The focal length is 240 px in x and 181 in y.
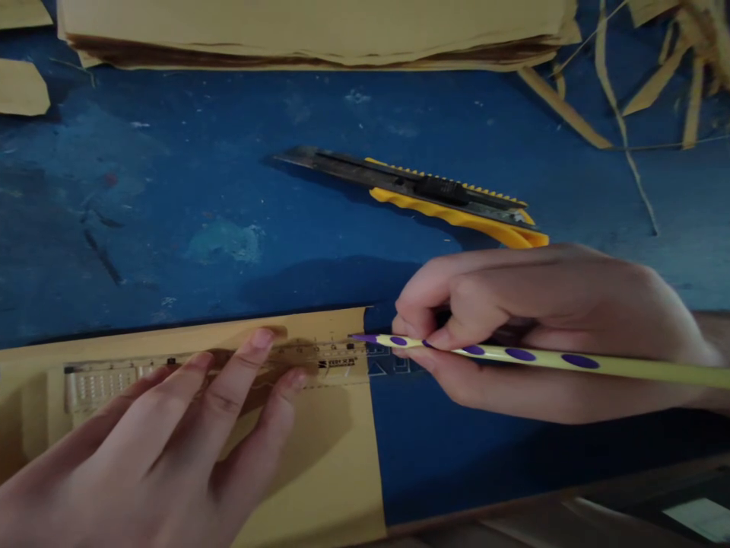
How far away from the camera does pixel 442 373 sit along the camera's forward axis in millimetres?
115

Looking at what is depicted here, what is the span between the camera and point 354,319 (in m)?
0.148

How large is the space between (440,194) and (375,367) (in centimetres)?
13.7

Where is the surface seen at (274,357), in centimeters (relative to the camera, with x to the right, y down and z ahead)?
(-5.0, 6.3, 12.8)

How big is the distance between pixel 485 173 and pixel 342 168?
0.321ft

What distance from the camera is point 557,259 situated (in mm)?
116

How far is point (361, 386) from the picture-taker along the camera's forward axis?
147 mm

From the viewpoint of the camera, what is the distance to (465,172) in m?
0.181

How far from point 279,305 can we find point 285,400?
0.064 m

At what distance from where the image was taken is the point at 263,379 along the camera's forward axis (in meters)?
0.125

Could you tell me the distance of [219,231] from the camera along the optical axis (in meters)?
0.119

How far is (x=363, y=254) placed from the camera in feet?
0.500

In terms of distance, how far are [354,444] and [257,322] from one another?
10.8 cm

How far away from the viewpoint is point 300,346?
134mm

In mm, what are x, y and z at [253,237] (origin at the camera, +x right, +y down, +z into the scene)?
(-63, -28, 127)

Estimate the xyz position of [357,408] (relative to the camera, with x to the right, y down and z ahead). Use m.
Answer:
(-0.005, 0.104, 0.145)
